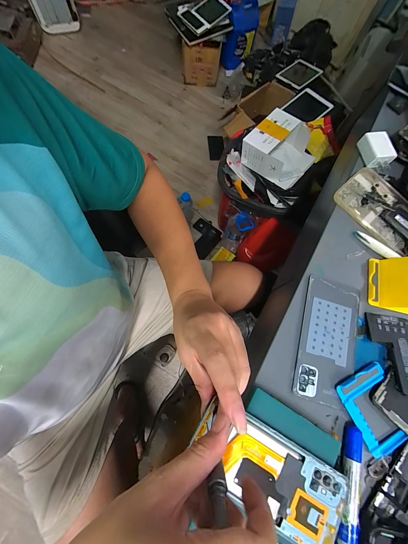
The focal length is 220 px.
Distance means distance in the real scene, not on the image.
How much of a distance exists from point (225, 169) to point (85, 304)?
26.74 inches

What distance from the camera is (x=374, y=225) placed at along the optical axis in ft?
1.128

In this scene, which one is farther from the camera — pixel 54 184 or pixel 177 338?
pixel 177 338

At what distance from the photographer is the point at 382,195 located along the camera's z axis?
0.352 m

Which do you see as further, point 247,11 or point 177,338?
point 247,11

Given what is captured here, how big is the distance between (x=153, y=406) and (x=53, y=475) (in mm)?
500

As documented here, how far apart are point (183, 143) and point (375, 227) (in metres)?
1.171

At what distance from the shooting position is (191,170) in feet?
3.964

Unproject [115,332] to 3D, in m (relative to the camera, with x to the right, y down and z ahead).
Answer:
(-0.151, 0.104, 0.385)

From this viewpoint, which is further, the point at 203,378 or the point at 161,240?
the point at 161,240

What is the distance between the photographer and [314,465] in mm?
232

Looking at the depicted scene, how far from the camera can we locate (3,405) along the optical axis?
0.704 ft

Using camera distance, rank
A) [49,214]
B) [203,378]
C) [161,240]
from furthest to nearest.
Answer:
[161,240] → [203,378] → [49,214]

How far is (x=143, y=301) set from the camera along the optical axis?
1.624 feet

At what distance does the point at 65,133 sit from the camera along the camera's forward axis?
0.218 m

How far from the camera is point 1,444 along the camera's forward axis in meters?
0.252

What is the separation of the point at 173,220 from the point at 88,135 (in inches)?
5.78

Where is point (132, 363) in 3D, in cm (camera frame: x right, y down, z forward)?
(-29.2, 37.8, 92.2)

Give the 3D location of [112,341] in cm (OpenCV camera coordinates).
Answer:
(-15.6, 11.9, 38.3)

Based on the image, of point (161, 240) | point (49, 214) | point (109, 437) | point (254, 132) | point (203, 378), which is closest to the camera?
point (49, 214)

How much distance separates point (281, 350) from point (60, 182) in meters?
0.310

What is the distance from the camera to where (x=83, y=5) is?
4.747 feet

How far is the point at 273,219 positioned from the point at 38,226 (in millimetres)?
768
